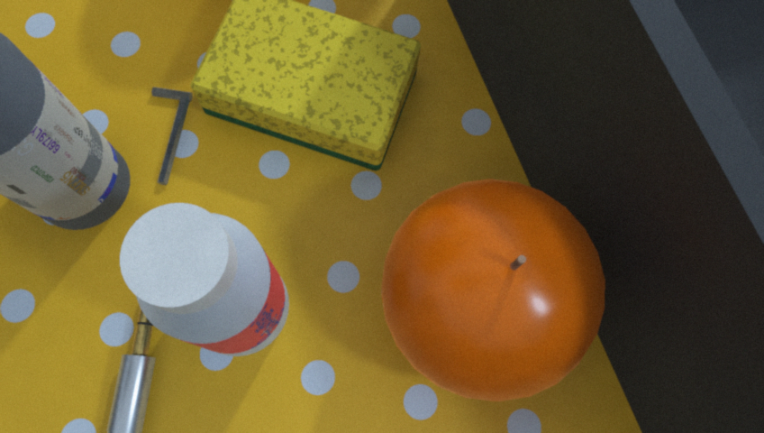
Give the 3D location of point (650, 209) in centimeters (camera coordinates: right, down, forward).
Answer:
(8.5, -0.2, 19.1)

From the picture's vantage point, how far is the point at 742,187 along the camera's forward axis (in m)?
0.15

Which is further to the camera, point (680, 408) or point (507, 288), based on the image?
point (680, 408)

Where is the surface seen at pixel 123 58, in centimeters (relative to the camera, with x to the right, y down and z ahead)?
(-12.5, -7.7, 29.2)

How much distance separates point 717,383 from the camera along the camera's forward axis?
0.610 feet

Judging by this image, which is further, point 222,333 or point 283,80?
point 283,80

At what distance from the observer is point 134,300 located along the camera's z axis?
0.26 meters

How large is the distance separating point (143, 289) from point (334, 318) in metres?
0.11

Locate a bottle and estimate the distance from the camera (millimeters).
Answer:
[204,280], 166 millimeters

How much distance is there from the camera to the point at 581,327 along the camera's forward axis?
0.20 metres

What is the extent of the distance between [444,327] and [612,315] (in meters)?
0.09

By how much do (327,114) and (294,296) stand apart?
80mm

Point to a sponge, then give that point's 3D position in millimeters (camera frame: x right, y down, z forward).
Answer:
(308,78), at (-32, -60, 263)

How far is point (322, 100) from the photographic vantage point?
26.0cm

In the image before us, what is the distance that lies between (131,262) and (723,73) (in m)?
0.28

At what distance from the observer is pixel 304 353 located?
25.4 cm

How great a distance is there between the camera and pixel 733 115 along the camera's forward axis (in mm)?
159

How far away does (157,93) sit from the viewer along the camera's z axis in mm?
283

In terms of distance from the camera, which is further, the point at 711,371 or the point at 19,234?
the point at 19,234
